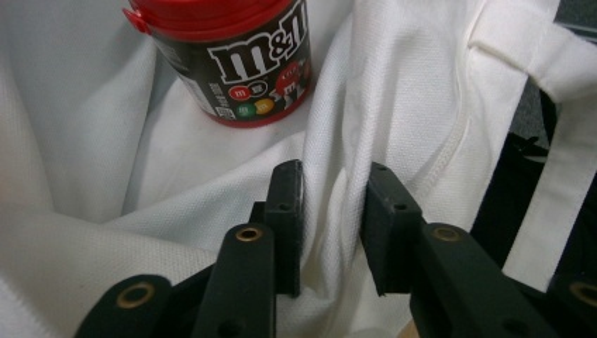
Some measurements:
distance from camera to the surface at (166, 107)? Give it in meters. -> Somewhere near 0.160 meters.
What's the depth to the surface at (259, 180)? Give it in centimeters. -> About 11.4 centimeters from the camera.
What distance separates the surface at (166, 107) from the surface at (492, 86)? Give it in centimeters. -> 14.8 centimeters or so.
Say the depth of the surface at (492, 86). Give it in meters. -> The camera is 0.111 meters from the surface at (492, 86).
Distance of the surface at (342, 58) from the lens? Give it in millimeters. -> The camera is 94 millimeters from the surface at (342, 58).
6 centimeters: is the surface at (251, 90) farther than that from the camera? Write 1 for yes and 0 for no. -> 1
